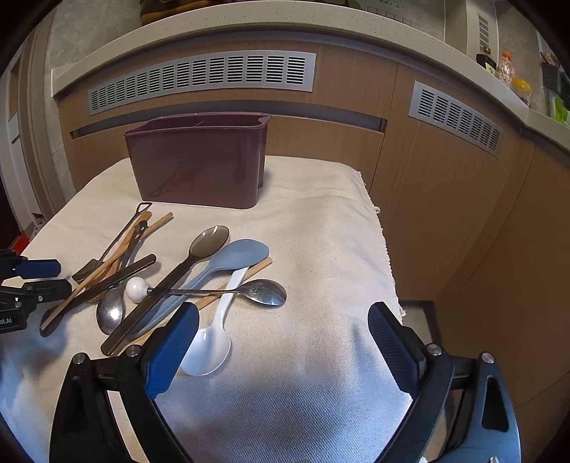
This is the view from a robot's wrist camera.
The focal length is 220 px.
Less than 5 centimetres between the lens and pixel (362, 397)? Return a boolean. false
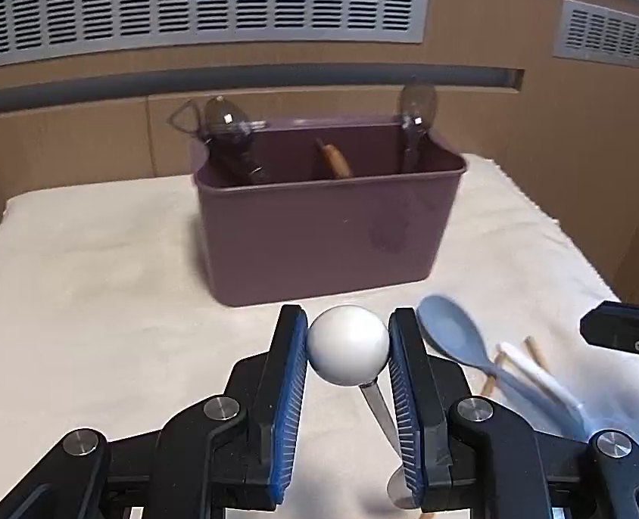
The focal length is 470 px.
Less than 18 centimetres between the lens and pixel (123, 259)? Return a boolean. false
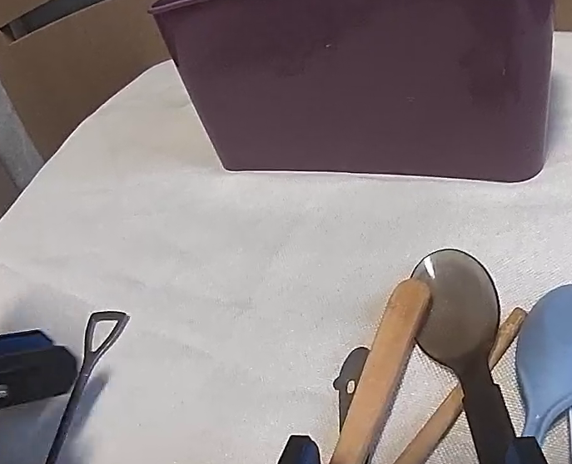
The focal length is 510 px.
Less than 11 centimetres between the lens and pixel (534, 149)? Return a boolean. false
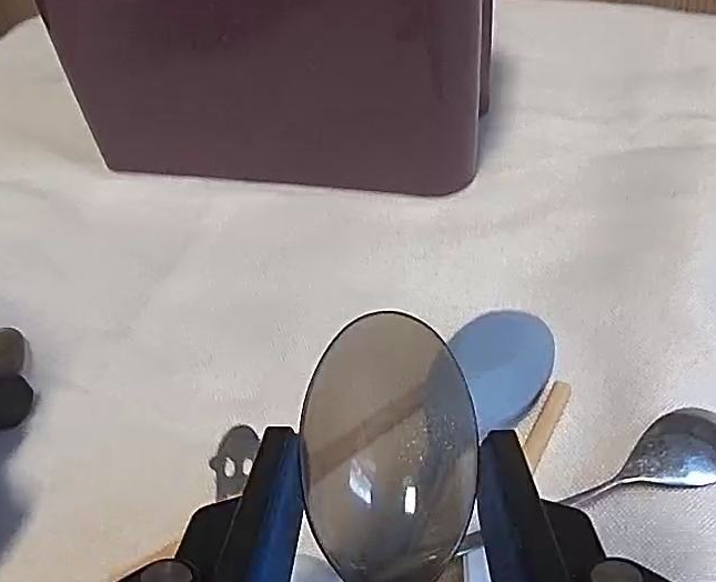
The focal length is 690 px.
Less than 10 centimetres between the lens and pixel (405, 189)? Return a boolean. false
